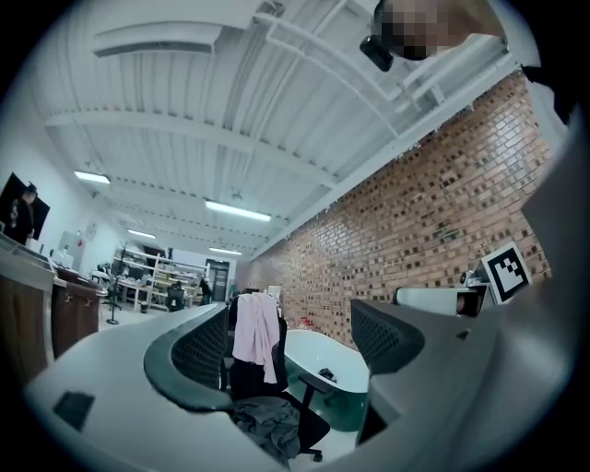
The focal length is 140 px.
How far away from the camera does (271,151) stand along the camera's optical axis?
1.651 meters

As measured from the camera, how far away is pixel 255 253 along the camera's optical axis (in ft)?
18.637

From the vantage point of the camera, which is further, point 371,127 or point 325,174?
point 325,174

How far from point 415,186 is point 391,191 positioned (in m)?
0.257

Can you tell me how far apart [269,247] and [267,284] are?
1.138m

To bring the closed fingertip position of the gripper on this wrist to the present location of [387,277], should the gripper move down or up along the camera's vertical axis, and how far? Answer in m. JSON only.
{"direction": "down", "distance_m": 0.361}

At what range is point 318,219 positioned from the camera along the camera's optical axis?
231.4cm

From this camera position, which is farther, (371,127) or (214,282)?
(214,282)

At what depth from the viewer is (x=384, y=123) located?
1229 millimetres

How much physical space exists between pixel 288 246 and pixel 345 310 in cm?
196.8

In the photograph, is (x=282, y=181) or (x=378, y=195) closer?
(x=378, y=195)

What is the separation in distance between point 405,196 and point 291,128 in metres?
1.471

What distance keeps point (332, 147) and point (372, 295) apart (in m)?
1.858

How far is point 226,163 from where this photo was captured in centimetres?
191.4

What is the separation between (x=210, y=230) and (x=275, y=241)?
87.19 inches

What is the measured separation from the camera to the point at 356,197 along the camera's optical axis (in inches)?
65.61

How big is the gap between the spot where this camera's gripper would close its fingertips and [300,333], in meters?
1.994

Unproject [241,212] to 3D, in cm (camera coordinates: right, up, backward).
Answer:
(-92.3, 38.2, -240.3)

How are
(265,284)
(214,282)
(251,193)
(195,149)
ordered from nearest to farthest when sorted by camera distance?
(195,149)
(251,193)
(265,284)
(214,282)

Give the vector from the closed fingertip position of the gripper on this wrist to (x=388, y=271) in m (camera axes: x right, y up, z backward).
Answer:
(0.894, -0.303, -1.011)

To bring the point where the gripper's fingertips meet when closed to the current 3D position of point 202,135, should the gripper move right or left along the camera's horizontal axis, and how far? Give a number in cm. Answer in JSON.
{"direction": "left", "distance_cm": 107.0}

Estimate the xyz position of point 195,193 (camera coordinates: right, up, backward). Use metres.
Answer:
(-2.043, 0.860, -2.537)

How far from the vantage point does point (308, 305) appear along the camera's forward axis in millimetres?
2037

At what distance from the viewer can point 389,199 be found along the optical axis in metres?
1.247

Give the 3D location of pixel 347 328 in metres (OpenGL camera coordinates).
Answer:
(0.622, -1.081, -1.330)

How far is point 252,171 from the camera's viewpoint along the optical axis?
2.084 m

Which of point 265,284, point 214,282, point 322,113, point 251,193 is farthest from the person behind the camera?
point 214,282
